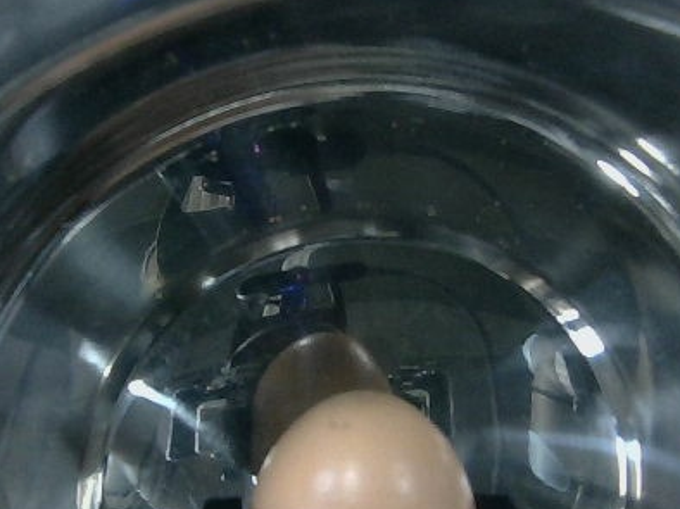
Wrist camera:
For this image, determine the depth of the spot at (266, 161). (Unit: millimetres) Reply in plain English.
That's 177 mm.

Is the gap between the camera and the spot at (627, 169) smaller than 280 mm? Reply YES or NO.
YES

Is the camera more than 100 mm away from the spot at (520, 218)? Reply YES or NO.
YES

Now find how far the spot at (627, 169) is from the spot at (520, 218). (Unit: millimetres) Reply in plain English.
Just about 28 mm.

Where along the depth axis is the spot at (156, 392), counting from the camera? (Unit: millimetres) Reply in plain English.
178 mm from the camera.

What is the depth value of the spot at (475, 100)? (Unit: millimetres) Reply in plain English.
It's roughly 171 mm from the lens.

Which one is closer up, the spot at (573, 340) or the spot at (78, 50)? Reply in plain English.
Pretty sure it's the spot at (78, 50).

